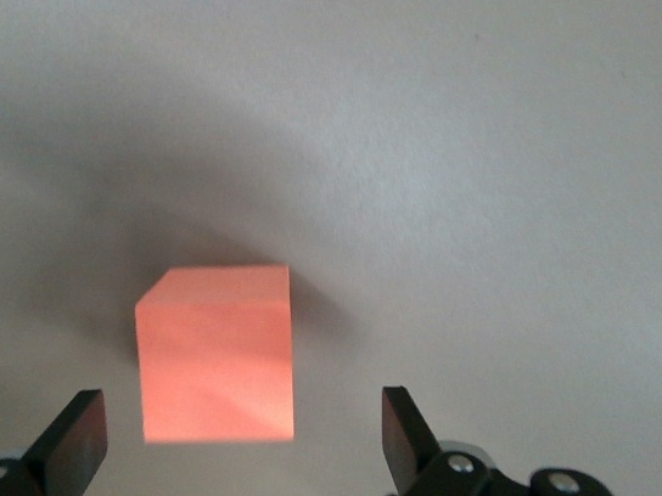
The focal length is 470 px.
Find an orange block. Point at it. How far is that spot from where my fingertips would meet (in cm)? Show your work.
Where the fingertips would meet: pixel (244, 395), depth ≈ 16.4 cm
Orange block: pixel (214, 325), depth ≈ 18.4 cm
Ahead = object depth - fingertip depth = 18.4 - 16.4 = 2.0 cm
Right of the fingertips ≈ -1.3 cm
Down from the fingertips ≈ -2.0 cm
Distance = √(ahead² + right² + down²) = √(2.0² + (-1.3)² + (-2.0)²) = 3.1 cm
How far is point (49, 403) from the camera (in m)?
0.252
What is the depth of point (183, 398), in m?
0.188
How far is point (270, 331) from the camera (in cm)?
18.5
